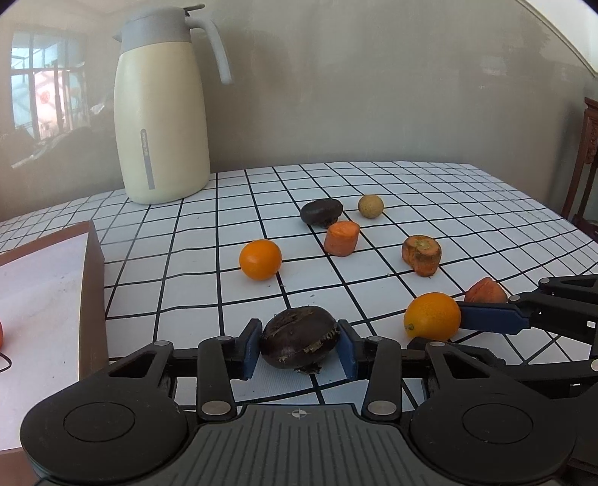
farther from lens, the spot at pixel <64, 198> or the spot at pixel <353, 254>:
the spot at pixel <64, 198>
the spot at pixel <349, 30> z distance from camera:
40.2 centimetres
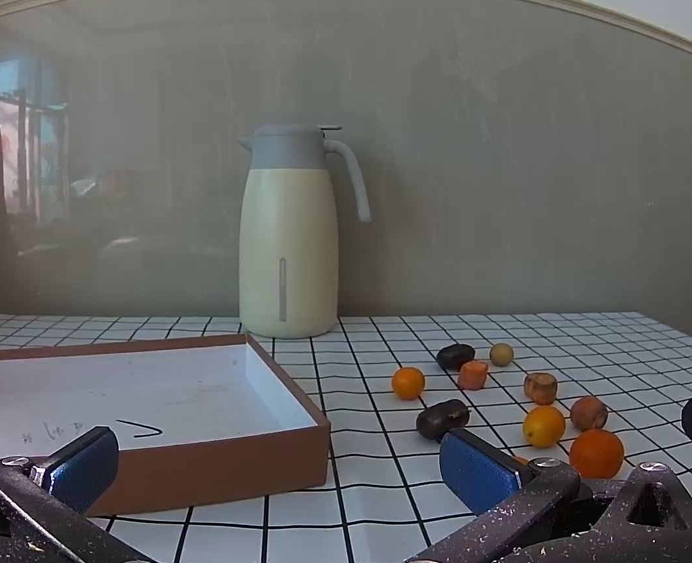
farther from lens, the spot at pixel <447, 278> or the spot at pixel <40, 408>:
the spot at pixel <447, 278>
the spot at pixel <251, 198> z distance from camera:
61.2 centimetres
